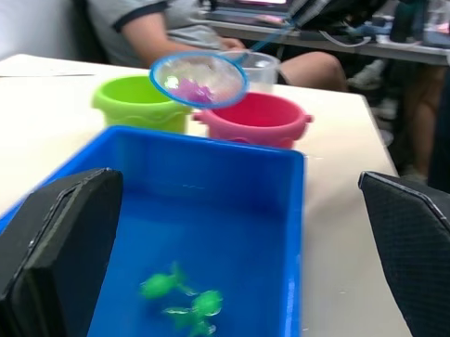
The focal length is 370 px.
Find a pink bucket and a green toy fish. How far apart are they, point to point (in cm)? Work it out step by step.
Pink bucket: pixel (266, 120), depth: about 45.1 cm
Green toy fish: pixel (159, 285), depth: about 26.1 cm
Offset in the image plane: about 16.6 cm
Depth offset = 45.1 - 26.1 = 19.0 cm
Straight-line distance = sqrt(offset in the image plane^2 + depth offset^2) = sqrt(16.6^2 + 19.0^2) = 25.2 cm
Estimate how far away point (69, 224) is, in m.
0.06
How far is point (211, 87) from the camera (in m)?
0.36
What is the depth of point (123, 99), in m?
0.47
